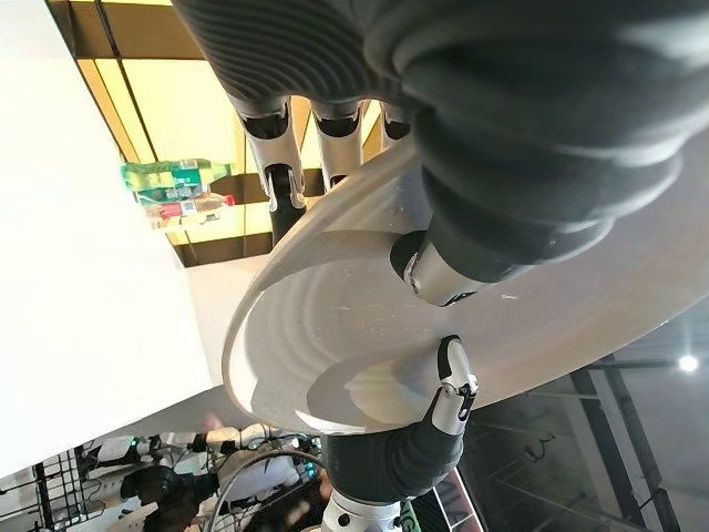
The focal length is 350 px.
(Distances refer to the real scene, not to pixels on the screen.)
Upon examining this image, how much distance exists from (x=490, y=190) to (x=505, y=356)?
218 mm

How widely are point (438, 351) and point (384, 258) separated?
110 mm

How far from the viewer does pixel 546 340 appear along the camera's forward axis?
0.24 metres

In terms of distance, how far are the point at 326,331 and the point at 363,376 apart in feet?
0.21

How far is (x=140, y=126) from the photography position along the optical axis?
0.75 metres

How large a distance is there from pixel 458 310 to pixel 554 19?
6.77 inches

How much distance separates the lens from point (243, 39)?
0.08 meters

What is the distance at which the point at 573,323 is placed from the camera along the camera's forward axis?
229 mm

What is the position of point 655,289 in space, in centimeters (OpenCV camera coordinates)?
(17.4, 0.2, 20.6)

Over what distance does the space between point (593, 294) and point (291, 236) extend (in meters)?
0.19

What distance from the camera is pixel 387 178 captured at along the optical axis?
9.8 cm

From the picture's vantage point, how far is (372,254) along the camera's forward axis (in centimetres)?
13.9

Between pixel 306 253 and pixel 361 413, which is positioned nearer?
pixel 306 253

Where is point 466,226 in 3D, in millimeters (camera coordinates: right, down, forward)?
(22, -12, 73)

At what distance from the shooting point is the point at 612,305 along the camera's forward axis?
217mm

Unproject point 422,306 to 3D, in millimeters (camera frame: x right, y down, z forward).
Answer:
(32, 11, 185)

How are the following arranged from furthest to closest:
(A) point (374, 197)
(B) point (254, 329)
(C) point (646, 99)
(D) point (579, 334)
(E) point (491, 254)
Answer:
(D) point (579, 334) > (B) point (254, 329) > (A) point (374, 197) > (E) point (491, 254) > (C) point (646, 99)

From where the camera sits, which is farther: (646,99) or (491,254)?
(491,254)

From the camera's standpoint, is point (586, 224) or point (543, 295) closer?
point (586, 224)

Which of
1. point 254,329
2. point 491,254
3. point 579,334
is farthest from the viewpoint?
point 579,334

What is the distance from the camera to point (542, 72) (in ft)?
0.16

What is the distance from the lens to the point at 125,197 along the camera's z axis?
761 mm

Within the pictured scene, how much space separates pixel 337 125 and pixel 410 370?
0.538 ft
